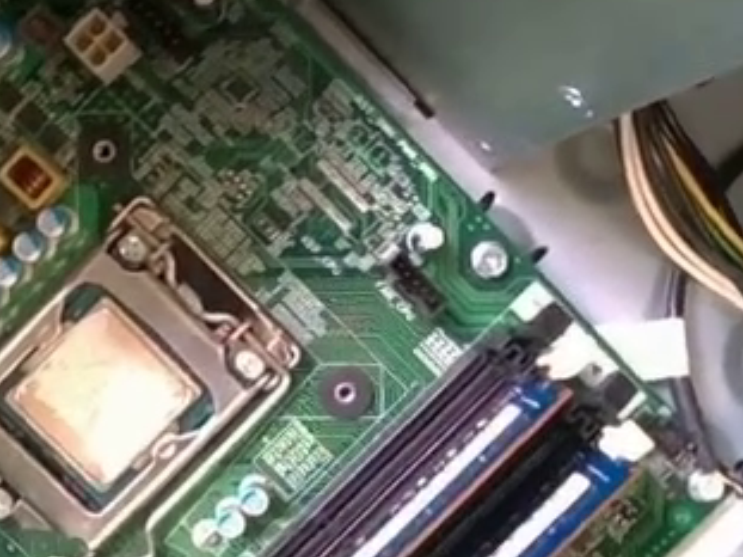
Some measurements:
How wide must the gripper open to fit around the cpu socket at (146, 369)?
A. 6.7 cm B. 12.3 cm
A
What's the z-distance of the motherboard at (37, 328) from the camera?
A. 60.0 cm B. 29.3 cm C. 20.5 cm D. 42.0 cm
C
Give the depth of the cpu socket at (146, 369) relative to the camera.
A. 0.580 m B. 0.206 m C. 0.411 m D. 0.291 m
B
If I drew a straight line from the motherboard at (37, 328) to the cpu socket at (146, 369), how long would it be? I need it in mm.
25 mm
